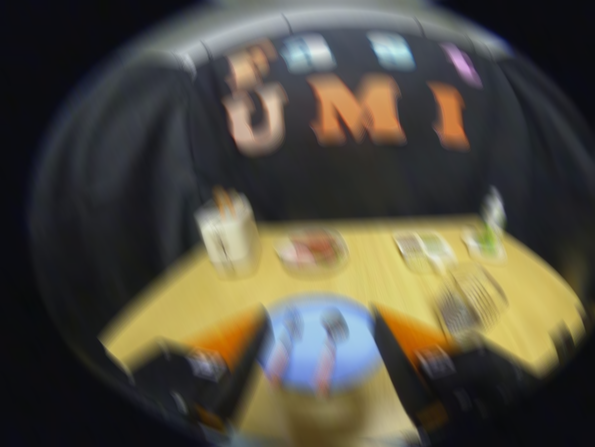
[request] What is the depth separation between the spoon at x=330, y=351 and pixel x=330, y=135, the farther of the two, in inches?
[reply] 18.3 inches
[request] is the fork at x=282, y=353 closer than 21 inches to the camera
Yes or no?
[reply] Yes
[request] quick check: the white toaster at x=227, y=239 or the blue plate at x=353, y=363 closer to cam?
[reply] The blue plate
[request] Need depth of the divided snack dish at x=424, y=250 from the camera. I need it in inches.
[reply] 17.7 inches
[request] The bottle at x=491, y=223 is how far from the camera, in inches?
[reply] 13.6 inches
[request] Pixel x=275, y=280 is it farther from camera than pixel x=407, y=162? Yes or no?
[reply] No
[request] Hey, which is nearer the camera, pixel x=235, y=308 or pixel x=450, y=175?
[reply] Pixel x=235, y=308
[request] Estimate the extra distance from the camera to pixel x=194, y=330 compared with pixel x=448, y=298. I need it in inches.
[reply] 2.9 inches
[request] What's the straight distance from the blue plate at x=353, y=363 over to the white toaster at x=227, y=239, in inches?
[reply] 16.2 inches
